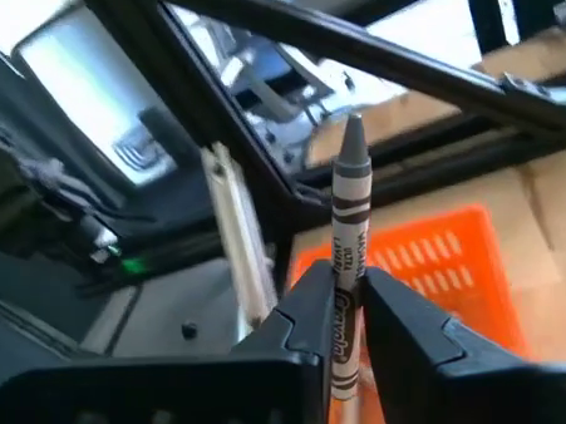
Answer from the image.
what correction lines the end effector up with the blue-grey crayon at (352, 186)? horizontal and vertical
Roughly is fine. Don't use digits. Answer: Zero centimetres left, three centimetres up
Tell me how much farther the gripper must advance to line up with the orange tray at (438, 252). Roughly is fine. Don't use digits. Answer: Eleven centimetres
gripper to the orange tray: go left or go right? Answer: Right
